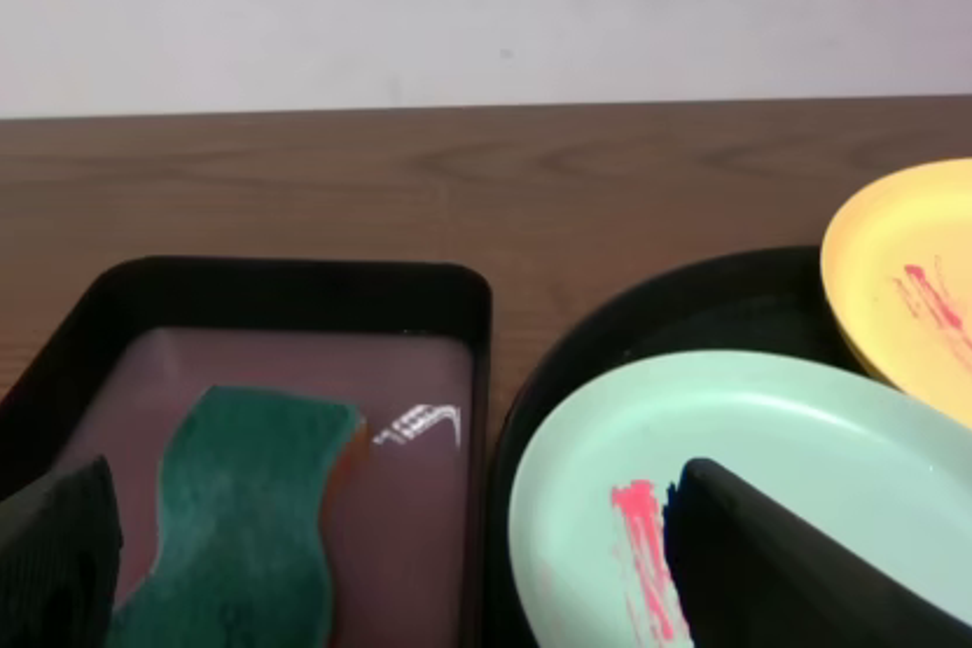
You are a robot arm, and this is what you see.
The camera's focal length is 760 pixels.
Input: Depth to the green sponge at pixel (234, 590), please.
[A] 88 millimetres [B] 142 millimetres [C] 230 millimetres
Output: [C]
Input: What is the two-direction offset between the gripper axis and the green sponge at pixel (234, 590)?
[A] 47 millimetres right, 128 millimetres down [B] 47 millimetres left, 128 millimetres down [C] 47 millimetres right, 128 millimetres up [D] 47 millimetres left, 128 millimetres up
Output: [B]
